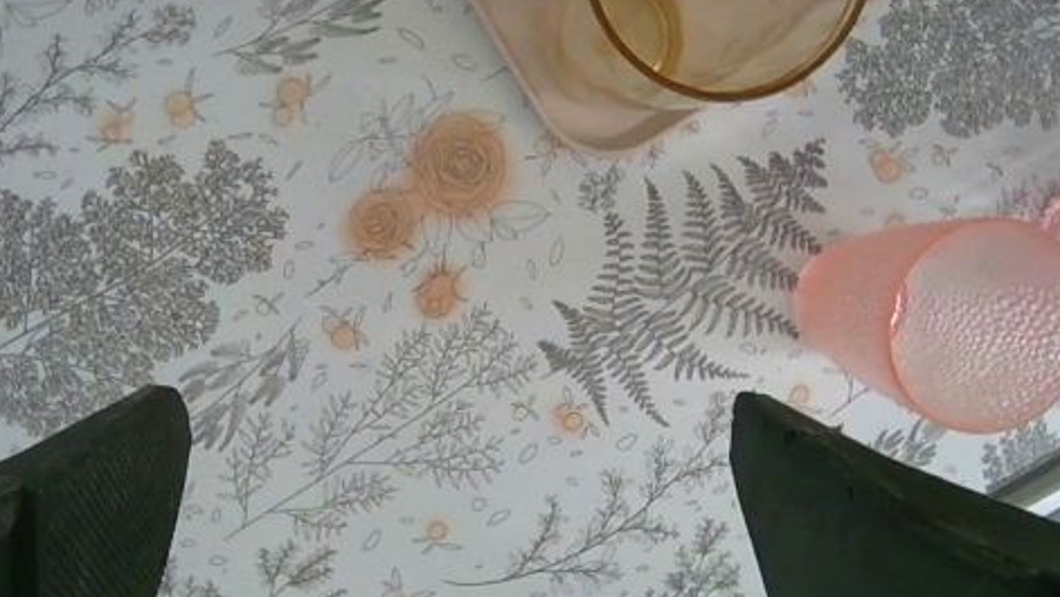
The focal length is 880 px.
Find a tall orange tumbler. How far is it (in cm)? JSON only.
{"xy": [964, 318], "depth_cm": 31.1}
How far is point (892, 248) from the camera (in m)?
0.324
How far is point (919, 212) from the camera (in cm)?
40.1
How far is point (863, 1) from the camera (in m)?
0.244
